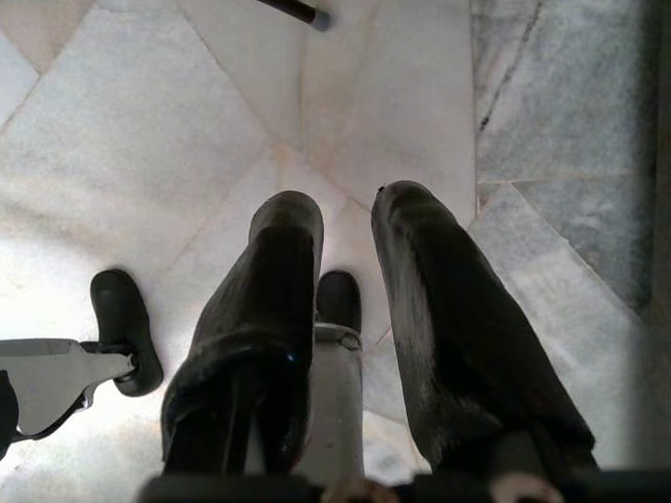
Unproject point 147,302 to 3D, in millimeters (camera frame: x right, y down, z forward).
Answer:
(-277, 84, 647)

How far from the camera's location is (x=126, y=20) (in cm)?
63.2

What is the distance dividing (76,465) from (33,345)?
1.103 feet

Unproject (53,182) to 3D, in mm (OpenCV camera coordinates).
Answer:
(-416, -96, 646)

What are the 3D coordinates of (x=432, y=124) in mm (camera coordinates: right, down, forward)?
(146, -179, 626)

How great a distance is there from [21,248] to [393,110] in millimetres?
594

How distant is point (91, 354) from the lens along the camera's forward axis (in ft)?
1.814

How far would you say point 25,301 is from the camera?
2.151ft

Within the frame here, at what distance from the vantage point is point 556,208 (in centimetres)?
63.9

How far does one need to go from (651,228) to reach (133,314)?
78.8cm

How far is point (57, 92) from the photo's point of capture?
0.640 m

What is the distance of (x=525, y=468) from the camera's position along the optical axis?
2.59 inches

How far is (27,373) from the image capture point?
1.357 feet

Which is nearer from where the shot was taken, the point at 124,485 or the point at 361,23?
the point at 361,23

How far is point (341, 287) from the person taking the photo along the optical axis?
62.5cm

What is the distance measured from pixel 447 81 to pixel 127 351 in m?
0.608

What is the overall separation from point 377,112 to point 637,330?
0.507m

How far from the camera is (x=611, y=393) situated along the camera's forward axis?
2.127ft

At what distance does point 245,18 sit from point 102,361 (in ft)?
1.697
